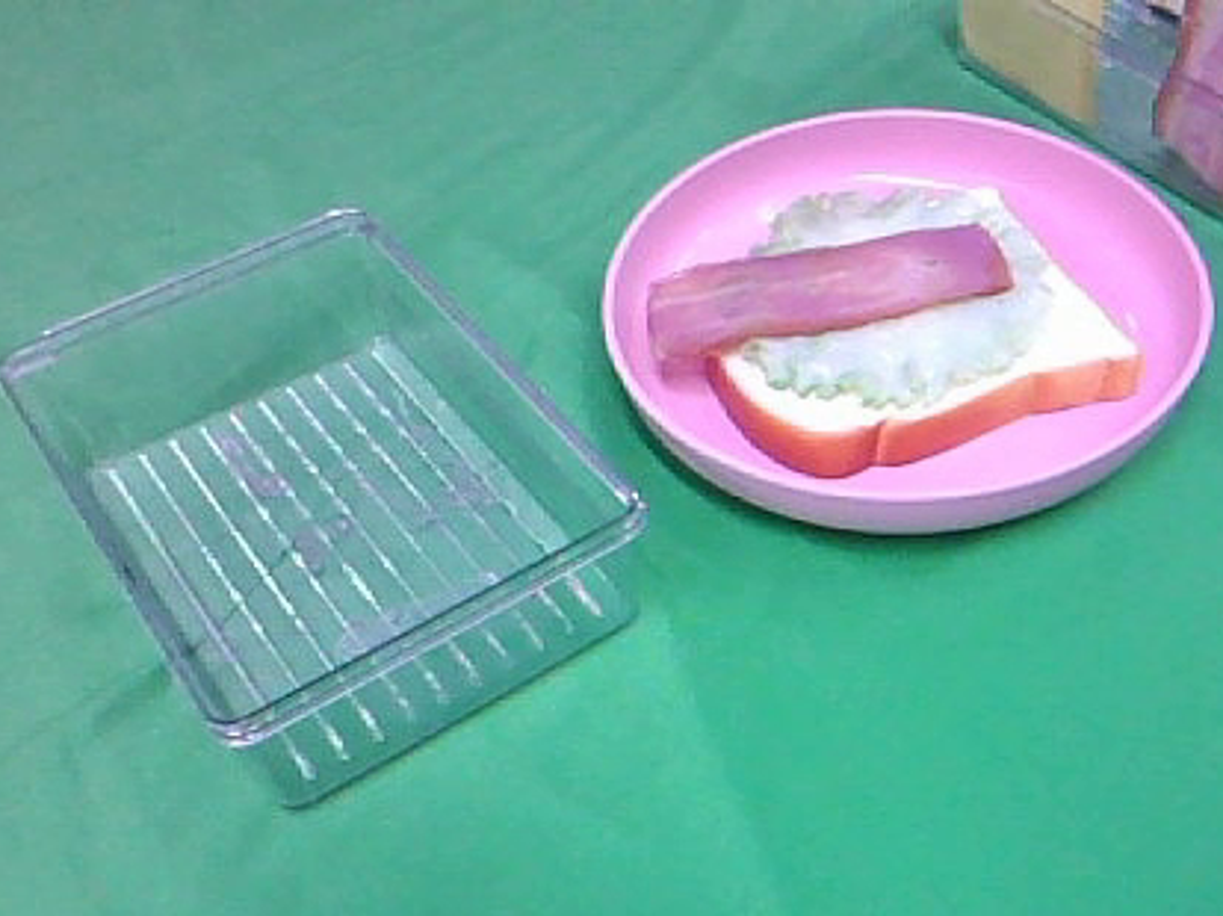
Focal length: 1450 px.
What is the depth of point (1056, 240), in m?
0.553
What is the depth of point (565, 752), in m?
0.431
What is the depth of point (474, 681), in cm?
43.2
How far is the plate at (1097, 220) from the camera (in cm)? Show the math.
Actual size ≈ 20.8 cm
Opposite edges: (604, 322), (1212, 322)
Size in pixels = 1212 − 604 = 608 px
Depth = focal length × actual size / size in pixels = 1450 × 20.8 / 608 = 49.6 cm
